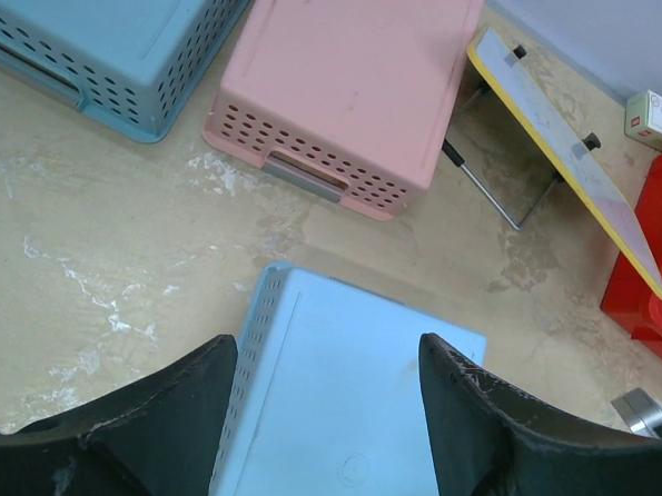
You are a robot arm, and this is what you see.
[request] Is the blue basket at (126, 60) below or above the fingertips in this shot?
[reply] The blue basket at (126, 60) appears above the fingertips in the shot.
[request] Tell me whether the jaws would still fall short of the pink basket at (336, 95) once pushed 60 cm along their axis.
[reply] No
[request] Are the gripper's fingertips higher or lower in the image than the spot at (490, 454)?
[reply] The gripper's fingertips are higher in the image.
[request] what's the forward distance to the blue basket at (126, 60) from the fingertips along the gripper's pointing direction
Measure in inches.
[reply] About 8.9 in.
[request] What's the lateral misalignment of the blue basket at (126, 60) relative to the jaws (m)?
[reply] It comes to 0.145 m to the left.
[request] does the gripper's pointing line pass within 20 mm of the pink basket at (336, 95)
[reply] No
